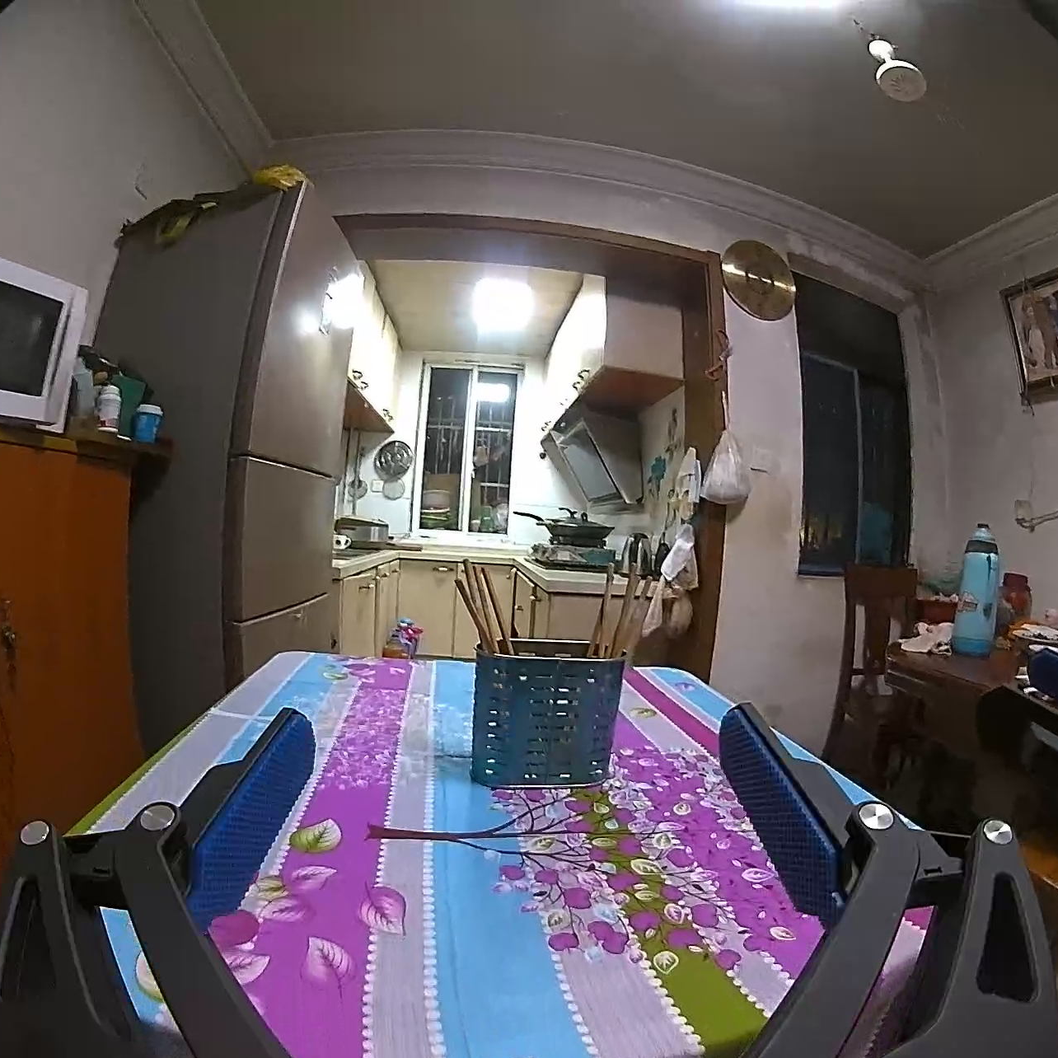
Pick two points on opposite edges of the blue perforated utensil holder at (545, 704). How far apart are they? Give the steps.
Real size ≈ 14.1 cm
Opposite edges: (473, 712), (616, 716)
Size in the image = √((616 - 473)² + (716 - 712)²) = 143 px
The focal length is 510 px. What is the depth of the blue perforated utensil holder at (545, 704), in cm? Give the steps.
Distance = focal length × real size / size in the image = 510 × 14.1 / 143 = 50.3 cm
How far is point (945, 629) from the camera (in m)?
1.087
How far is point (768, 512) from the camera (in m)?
1.712
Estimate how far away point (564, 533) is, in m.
2.634
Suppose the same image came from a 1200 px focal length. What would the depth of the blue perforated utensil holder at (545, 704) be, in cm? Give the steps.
Distance = focal length × real size / size in the image = 1200 × 14.1 / 143 = 118.3 cm
